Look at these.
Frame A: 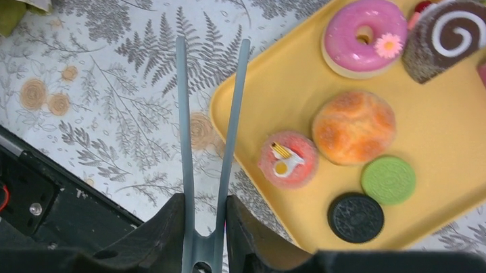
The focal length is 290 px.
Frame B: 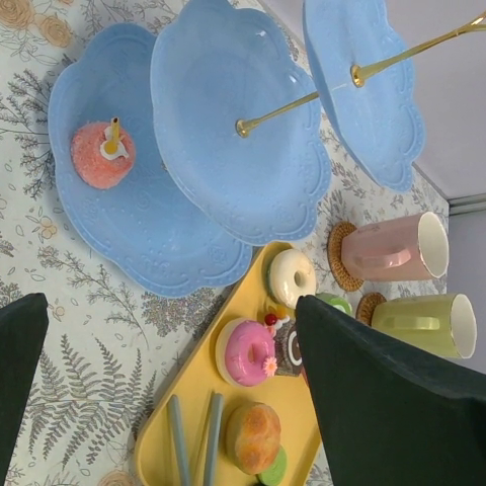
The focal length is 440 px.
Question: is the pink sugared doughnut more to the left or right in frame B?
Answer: left

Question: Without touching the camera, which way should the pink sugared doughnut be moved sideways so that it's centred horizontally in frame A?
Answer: left

